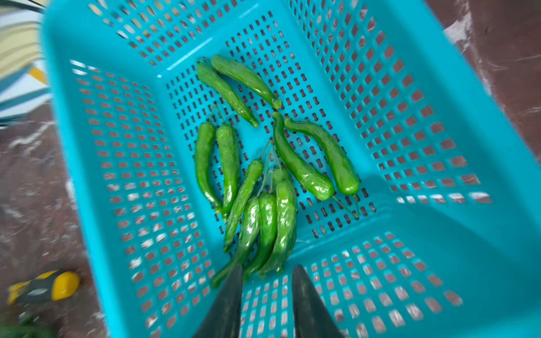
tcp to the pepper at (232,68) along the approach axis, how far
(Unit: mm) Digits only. 173
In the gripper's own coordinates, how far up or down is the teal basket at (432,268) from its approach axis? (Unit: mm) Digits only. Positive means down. +24
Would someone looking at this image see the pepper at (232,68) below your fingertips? no
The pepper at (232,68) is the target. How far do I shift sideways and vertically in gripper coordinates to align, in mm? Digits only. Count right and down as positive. [-40, -84]
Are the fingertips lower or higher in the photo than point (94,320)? higher
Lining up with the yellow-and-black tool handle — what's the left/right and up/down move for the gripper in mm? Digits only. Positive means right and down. [-289, +164]
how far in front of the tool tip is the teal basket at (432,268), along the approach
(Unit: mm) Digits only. 22
